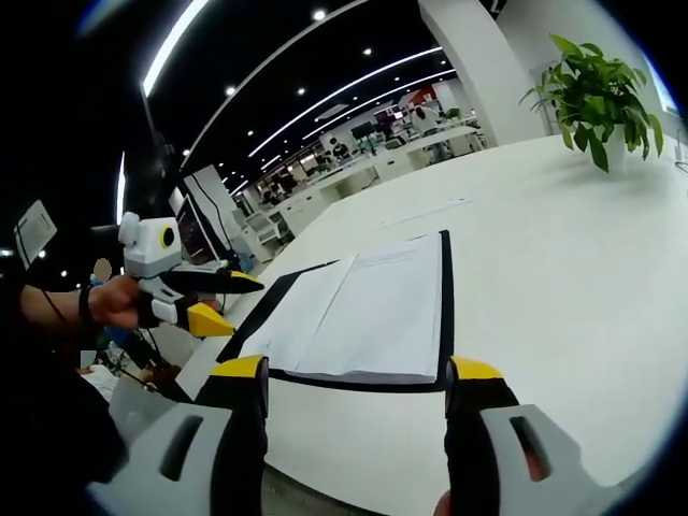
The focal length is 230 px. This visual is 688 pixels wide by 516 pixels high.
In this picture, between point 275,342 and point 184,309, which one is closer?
point 184,309

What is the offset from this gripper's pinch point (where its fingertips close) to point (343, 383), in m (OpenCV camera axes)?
(-0.015, 0.081, 0.118)

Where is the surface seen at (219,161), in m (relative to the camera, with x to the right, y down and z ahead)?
(-3.204, -2.453, 4.429)

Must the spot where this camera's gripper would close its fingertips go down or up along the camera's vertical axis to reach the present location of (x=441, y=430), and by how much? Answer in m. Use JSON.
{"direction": "down", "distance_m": 0.082}

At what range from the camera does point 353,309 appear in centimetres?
34.4

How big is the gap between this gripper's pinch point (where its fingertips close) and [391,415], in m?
0.107

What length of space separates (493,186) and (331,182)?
2.453 m

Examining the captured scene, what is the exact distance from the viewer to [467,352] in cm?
20.0

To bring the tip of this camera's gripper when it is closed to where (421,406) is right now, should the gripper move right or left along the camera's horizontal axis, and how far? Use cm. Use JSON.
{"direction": "right", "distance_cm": 6.1}

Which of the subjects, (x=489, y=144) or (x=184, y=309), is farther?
(x=489, y=144)

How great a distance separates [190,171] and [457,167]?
5272mm

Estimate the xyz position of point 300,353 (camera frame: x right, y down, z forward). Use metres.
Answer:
(-0.076, 0.132, 0.309)

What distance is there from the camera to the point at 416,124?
374.4 cm

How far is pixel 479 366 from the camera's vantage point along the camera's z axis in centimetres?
11.4

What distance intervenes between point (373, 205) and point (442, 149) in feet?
13.532

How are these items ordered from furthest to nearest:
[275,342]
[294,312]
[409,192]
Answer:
[409,192] → [294,312] → [275,342]

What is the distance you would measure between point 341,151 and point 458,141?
286.7cm

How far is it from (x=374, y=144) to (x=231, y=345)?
5861 millimetres

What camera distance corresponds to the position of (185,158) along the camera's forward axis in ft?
10.106

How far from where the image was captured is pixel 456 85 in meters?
4.871

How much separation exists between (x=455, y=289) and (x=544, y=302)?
0.412 feet

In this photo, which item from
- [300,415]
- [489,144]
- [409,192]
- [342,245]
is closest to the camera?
[300,415]

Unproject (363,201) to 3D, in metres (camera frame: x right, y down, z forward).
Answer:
(0.050, -0.268, 0.965)

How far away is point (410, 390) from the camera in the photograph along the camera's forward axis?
0.197 meters

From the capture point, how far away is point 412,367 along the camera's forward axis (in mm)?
207

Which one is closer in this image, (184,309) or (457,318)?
(184,309)

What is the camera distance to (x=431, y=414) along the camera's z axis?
16.3cm
